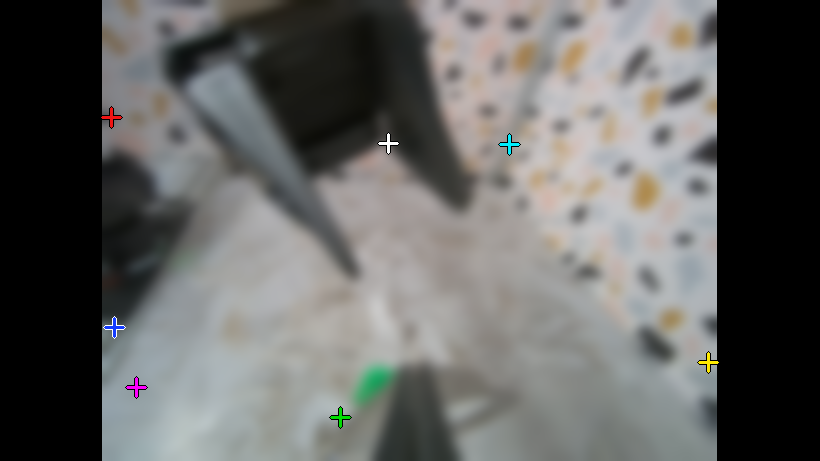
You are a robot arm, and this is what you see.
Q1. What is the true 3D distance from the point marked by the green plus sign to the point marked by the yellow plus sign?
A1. Looks like 51.6cm.

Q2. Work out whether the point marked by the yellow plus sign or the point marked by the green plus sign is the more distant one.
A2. That would be the point marked by the yellow plus sign.

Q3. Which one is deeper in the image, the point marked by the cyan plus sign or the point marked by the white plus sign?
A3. The point marked by the cyan plus sign, it's more distant.

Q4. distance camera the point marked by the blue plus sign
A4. Approximately 32.0cm.

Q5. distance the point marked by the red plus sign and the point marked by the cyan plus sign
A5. 93.0cm

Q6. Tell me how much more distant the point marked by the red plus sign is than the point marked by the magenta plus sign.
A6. I'd say 26.5cm.

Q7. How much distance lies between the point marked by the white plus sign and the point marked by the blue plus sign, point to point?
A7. Around 41.4cm, point to point.

